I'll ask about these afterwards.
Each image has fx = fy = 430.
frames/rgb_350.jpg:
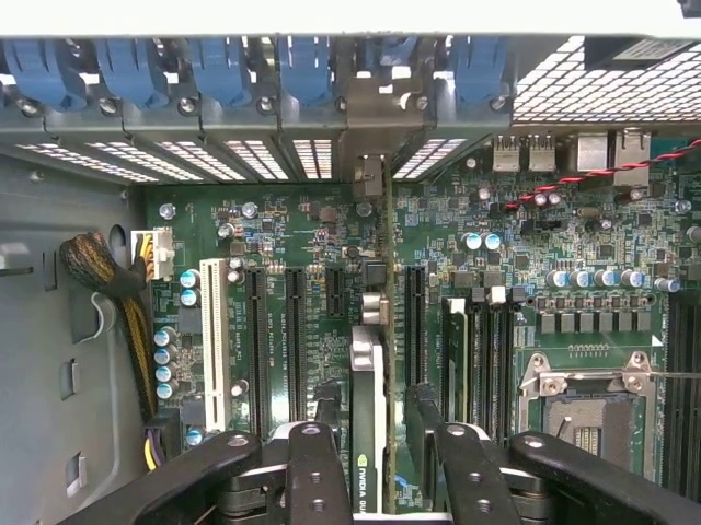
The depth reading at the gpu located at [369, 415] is 14.7 cm.
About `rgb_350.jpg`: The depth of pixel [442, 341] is 22.7 cm.
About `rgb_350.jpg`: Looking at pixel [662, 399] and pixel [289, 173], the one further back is pixel [662, 399].
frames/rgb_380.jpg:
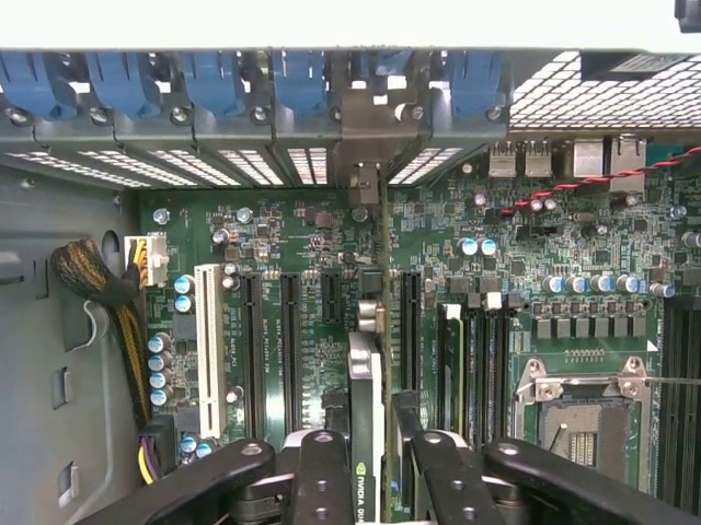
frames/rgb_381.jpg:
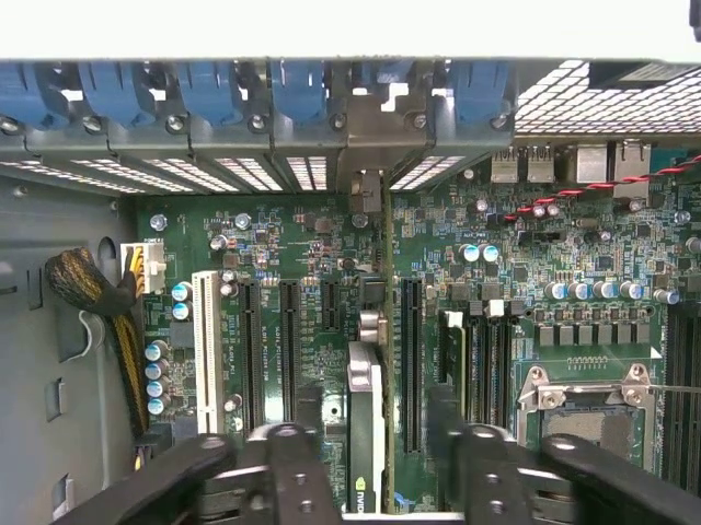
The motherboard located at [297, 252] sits 21.8 cm from the camera.
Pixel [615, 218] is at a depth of 22.4 cm.
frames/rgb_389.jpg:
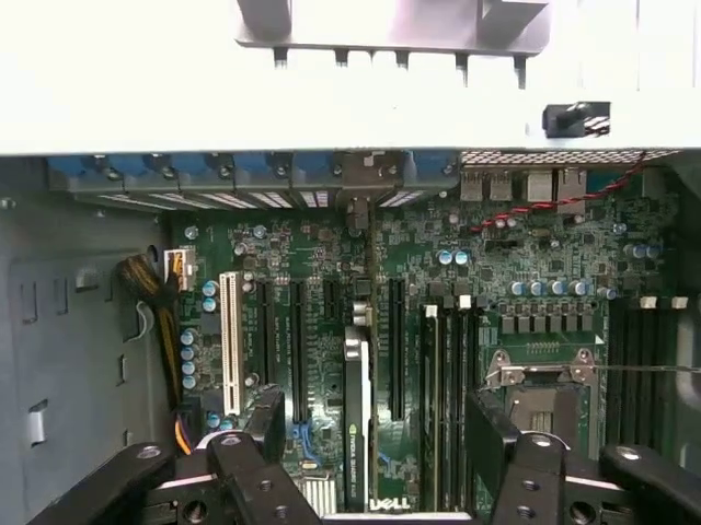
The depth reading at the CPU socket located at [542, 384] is 27.7 cm.
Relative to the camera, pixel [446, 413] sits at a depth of 27.6 cm.
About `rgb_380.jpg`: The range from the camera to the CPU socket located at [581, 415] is 23.1 cm.
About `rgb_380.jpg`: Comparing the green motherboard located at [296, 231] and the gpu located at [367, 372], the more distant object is the green motherboard.
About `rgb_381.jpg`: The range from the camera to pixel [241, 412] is 22.0 cm.
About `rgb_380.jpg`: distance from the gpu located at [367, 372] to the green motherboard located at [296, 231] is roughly 10.0 cm
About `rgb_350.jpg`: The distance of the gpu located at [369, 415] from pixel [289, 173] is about 10.7 cm.
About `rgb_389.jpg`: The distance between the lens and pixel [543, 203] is 23.4 cm.
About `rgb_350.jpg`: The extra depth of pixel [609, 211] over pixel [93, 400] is 4.6 cm.
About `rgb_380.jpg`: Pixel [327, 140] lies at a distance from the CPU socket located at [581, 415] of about 20.9 cm.
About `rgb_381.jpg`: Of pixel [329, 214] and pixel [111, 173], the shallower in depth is pixel [111, 173].
